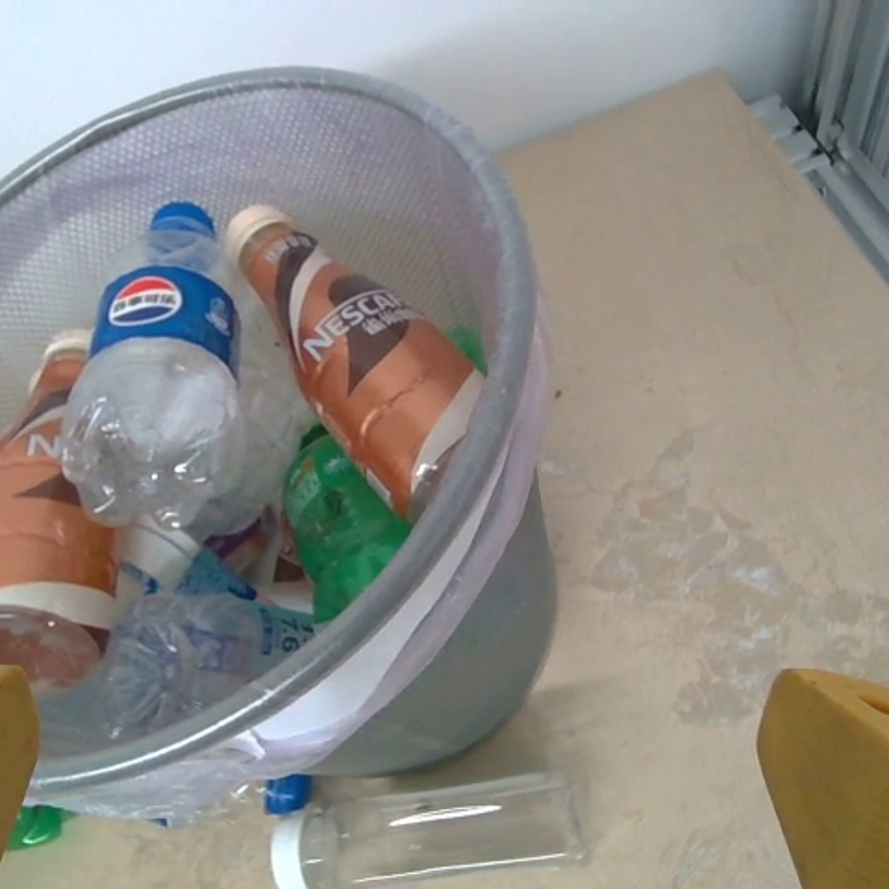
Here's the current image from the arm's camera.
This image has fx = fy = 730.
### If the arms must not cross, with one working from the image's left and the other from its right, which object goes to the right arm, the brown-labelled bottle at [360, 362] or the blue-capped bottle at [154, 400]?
the brown-labelled bottle

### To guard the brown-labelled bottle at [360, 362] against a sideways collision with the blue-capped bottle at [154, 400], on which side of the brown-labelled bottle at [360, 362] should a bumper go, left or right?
left

